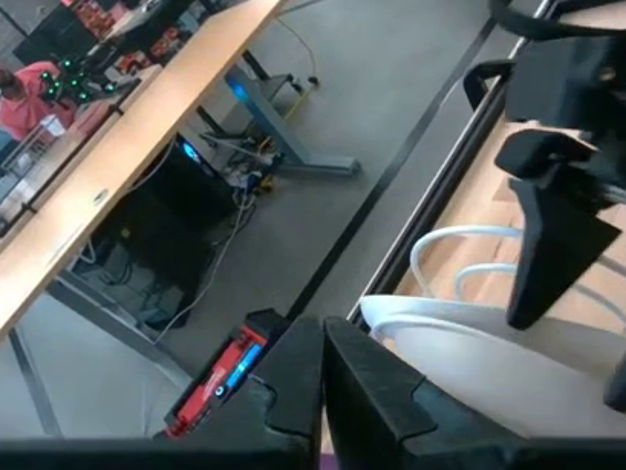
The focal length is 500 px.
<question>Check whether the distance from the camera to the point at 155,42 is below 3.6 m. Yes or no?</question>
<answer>Yes.</answer>
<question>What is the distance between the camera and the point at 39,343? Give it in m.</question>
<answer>3.19 m.</answer>
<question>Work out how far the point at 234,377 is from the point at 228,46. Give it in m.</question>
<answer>1.31 m.</answer>
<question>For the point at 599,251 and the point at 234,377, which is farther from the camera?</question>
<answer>The point at 234,377.</answer>
